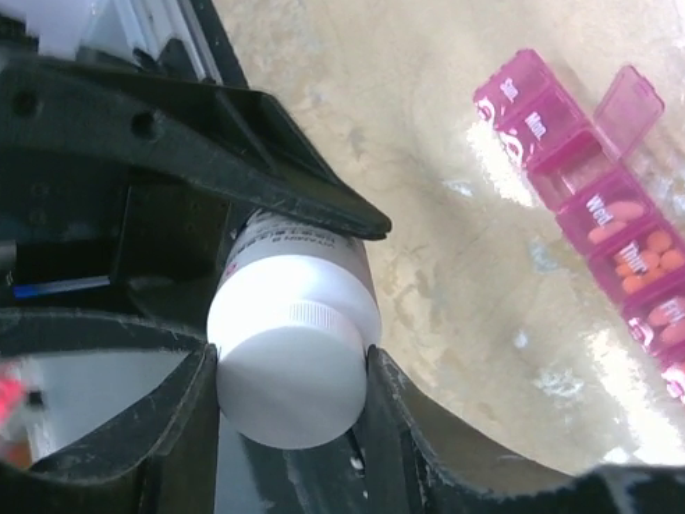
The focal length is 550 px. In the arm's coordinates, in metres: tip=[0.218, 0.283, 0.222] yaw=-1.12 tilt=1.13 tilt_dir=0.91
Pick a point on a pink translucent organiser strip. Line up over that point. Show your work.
Pink translucent organiser strip: at (675, 311)
Going straight down, the gripper lands at: (294, 358)
Error right in the image ≈ 0.060 m
Error up in the image ≈ 0.016 m
Image right, in the arm's axes = (cos(yaw), sin(yaw)) = (cos(-1.12), sin(-1.12)) = (0.436, -0.900)
Image up, in the arm's axes = (-sin(yaw), cos(yaw)) = (0.900, 0.436)
Move = error right × image right + error up × image up = 0.060 × (0.436, -0.900) + 0.016 × (0.900, 0.436) = (0.041, -0.047) m
Goal = tip + move = (0.218, 0.283) + (0.041, -0.047) = (0.259, 0.236) m
Distance to move = √(0.041² + (-0.047)²) = 0.062 m
Lined up before moving (within 0.02 m)? 0.062 ≥ 0.02, so no
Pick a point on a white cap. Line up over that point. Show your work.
White cap: at (293, 357)
Going straight down, the gripper lands at: (294, 358)
Error right in the image ≈ 0.010 m
Error up in the image ≈ 0.001 m
Image right, in the arm's axes = (cos(yaw), sin(yaw)) = (cos(-1.12), sin(-1.12)) = (0.436, -0.900)
Image up, in the arm's axes = (-sin(yaw), cos(yaw)) = (0.900, 0.436)
Move = error right × image right + error up × image up = 0.010 × (0.436, -0.900) + 0.001 × (0.900, 0.436) = (0.005, -0.009) m
Goal = tip + move = (0.218, 0.283) + (0.005, -0.009) = (0.223, 0.274) m
Distance to move = √(0.005² + (-0.009)²) = 0.010 m
Lined up before moving (within 0.02 m)? 0.010 < 0.02, so yes
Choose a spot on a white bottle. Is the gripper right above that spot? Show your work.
White bottle: at (293, 318)
Going straight down, the gripper lands at: (294, 358)
Error right in the image ≈ 0.012 m
Error up in the image ≈ 0.010 m
Image right, in the arm's axes = (cos(yaw), sin(yaw)) = (cos(-1.12), sin(-1.12)) = (0.436, -0.900)
Image up, in the arm's axes = (-sin(yaw), cos(yaw)) = (0.900, 0.436)
Move = error right × image right + error up × image up = 0.012 × (0.436, -0.900) + 0.010 × (0.900, 0.436) = (0.014, -0.006) m
Goal = tip + move = (0.218, 0.283) + (0.014, -0.006) = (0.232, 0.277) m
Distance to move = √(0.014² + (-0.006)²) = 0.015 m
Lined up (within 0.02 m)? 0.015 < 0.02, so yes
